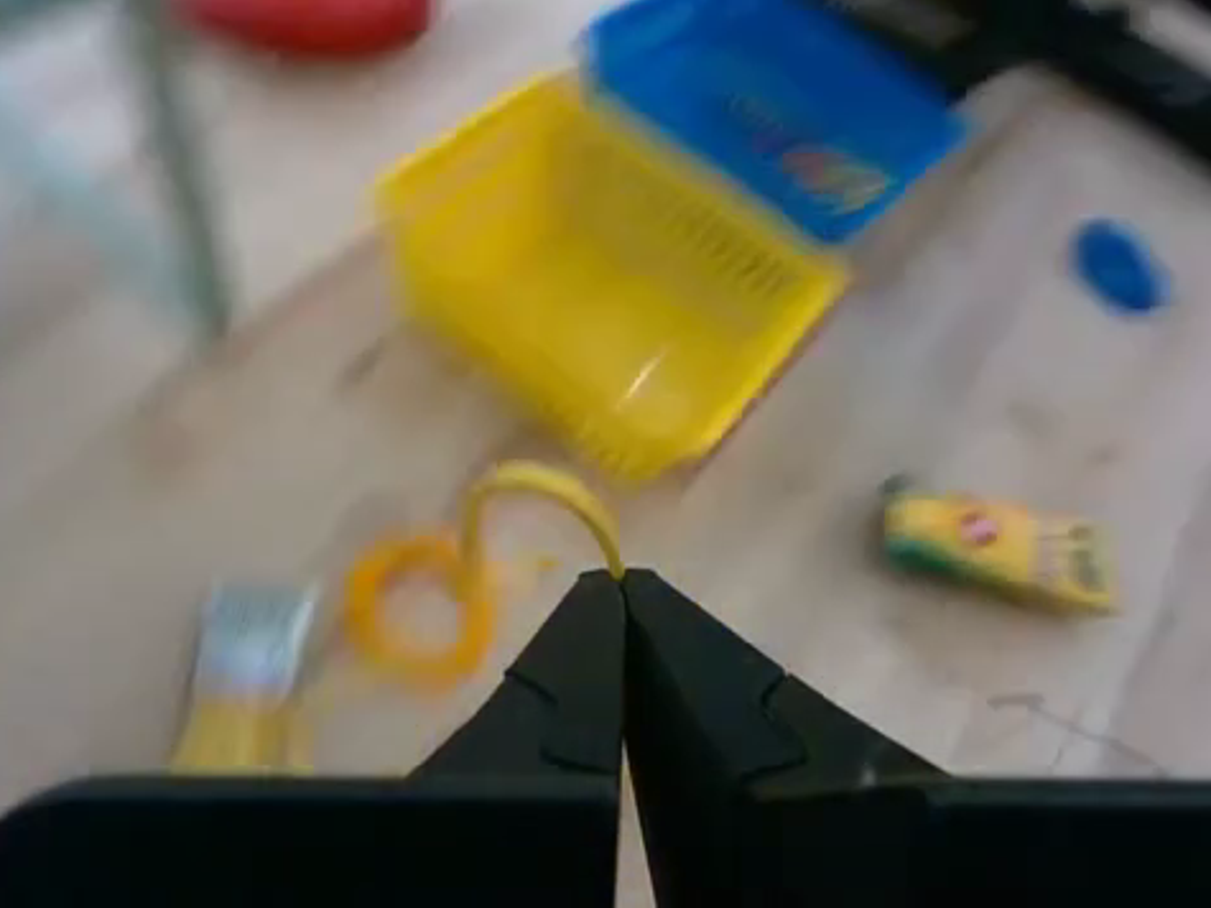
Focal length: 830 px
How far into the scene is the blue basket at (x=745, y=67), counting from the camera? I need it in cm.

That's 42.8 cm.

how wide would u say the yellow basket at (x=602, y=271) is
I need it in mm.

I'd say 150 mm.

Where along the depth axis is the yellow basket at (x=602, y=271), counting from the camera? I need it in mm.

It's roughly 366 mm from the lens.

